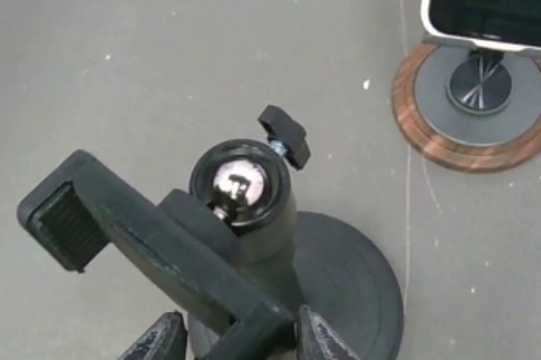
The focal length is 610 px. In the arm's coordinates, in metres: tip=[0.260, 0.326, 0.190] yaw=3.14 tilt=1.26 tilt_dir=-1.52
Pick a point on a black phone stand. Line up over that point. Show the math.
Black phone stand: at (226, 215)
Spot straight below the gripper: (241, 324)
Offset right in the image ≈ -0.004 m
Offset up in the image ≈ 0.028 m
Image right, in the arm's axes = (cos(yaw), sin(yaw)) = (cos(3.14), sin(3.14)) = (-1.000, 0.002)
Image up, in the arm's axes = (-sin(yaw), cos(yaw)) = (-0.002, -1.000)
Move = offset right × image right + offset up × image up = -0.004 × (-1.000, 0.002) + 0.028 × (-0.002, -1.000) = (0.004, -0.028) m
Goal = tip + move = (0.260, 0.326) + (0.004, -0.028) = (0.264, 0.298) m
Distance to move = √(0.004² + (-0.028)²) = 0.028 m
Already lined up (within 0.02 m)? 0.028 ≥ 0.02, so no
